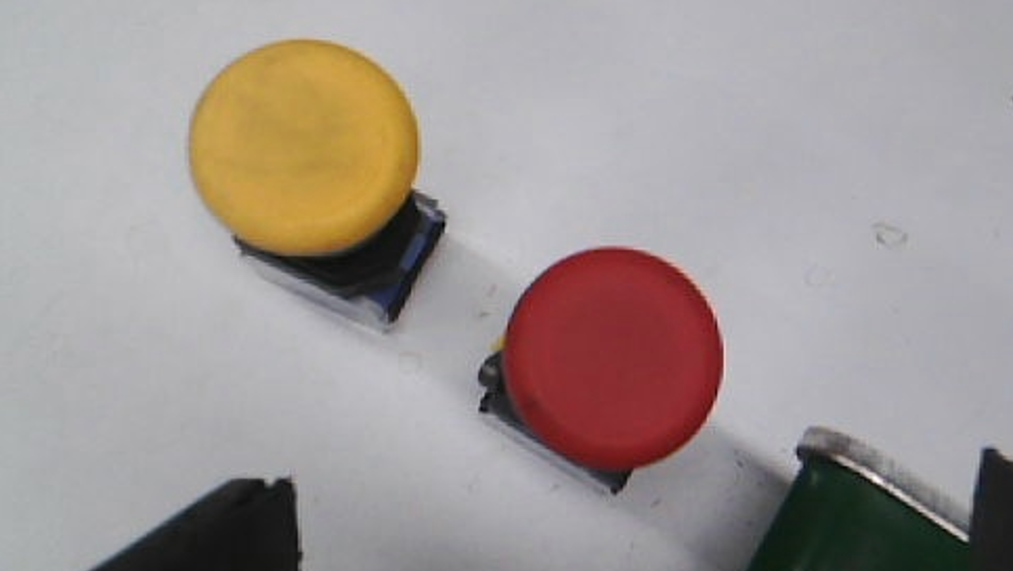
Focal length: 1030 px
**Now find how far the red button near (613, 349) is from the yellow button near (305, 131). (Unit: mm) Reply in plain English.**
About 65 millimeters, straight-line.

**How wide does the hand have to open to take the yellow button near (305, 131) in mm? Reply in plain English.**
39 millimeters wide.

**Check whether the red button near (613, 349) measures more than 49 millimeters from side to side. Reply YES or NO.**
NO

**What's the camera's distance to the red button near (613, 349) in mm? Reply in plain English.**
About 177 millimeters from the camera.

